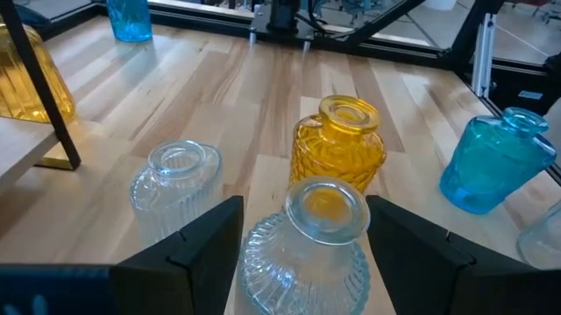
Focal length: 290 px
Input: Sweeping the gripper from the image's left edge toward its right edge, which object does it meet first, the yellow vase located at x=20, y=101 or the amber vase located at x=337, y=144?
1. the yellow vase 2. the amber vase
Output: 1. the yellow vase
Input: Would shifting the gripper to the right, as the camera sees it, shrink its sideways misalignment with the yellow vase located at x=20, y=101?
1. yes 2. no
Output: 2. no
